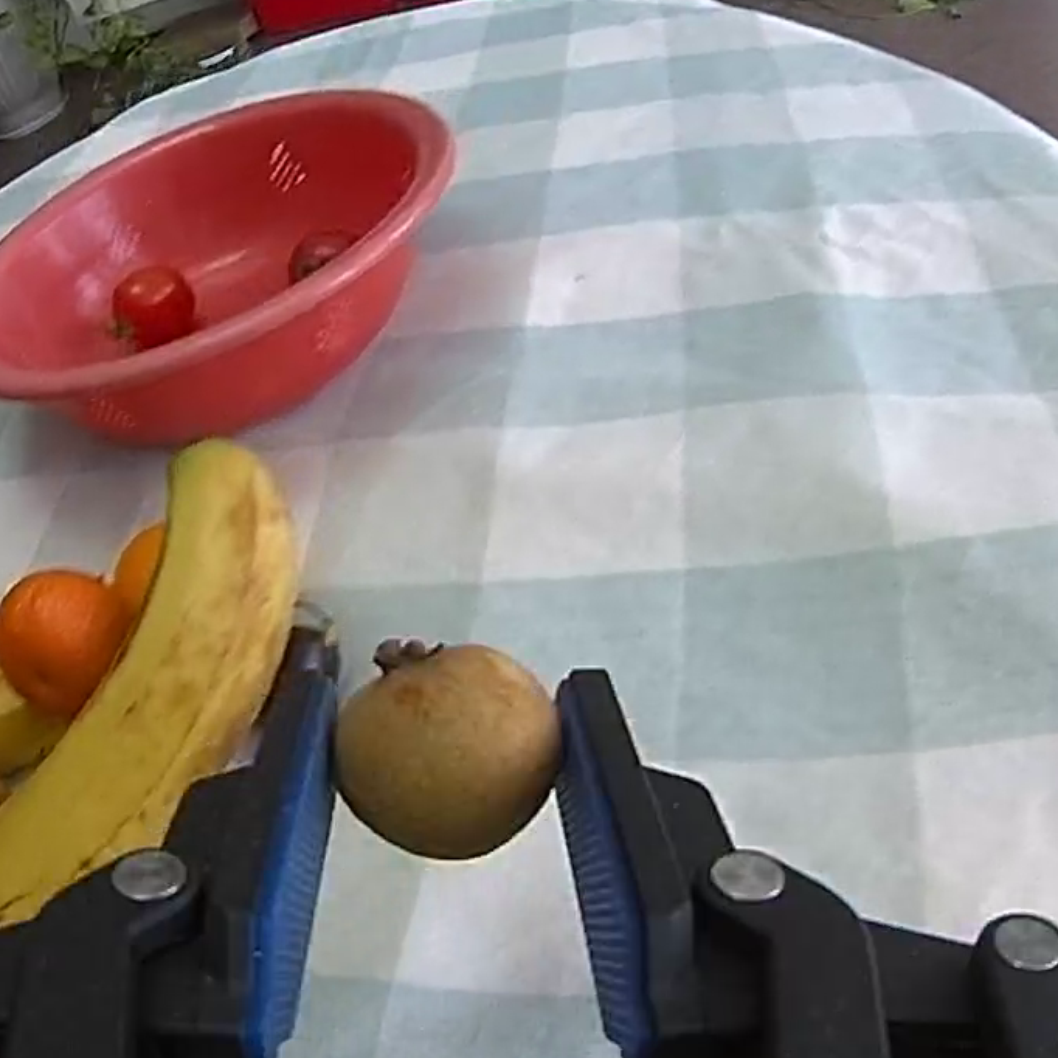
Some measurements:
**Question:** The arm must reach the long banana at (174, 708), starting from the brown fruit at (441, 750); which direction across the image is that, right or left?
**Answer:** left

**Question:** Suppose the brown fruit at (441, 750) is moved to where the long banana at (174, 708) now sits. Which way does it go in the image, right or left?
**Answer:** left

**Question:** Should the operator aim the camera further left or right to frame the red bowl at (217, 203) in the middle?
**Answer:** left

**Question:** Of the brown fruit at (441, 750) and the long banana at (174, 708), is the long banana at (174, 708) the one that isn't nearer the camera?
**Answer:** yes

